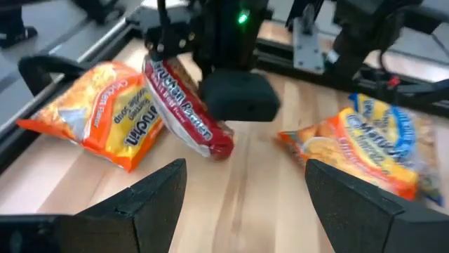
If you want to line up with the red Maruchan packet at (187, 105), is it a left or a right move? Left.
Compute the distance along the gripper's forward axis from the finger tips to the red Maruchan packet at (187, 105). 102 millimeters.
